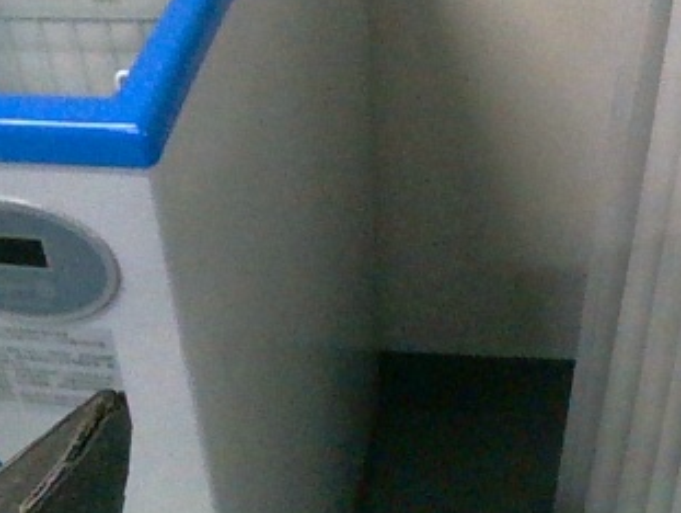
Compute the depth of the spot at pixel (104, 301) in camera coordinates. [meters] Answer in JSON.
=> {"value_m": 0.540}
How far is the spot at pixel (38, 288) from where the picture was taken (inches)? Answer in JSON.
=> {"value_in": 21.5}
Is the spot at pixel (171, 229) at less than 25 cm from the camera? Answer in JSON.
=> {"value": false}
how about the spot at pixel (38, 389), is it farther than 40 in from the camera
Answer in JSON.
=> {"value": false}
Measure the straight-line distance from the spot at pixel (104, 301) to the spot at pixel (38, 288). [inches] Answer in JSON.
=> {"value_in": 1.7}
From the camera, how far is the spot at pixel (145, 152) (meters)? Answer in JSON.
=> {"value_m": 0.475}
